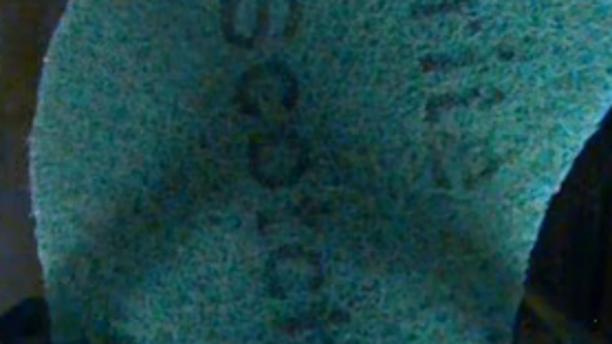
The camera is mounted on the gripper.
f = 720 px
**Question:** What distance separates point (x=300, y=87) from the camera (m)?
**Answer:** 0.091 m, roughly.

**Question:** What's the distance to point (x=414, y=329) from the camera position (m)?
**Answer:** 0.091 m, roughly.

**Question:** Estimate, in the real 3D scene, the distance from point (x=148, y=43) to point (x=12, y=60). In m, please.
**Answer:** Estimated: 0.050 m.

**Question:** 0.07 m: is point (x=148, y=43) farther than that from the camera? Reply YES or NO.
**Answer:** YES

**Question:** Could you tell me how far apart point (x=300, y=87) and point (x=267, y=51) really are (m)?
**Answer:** That's roughly 0.006 m.

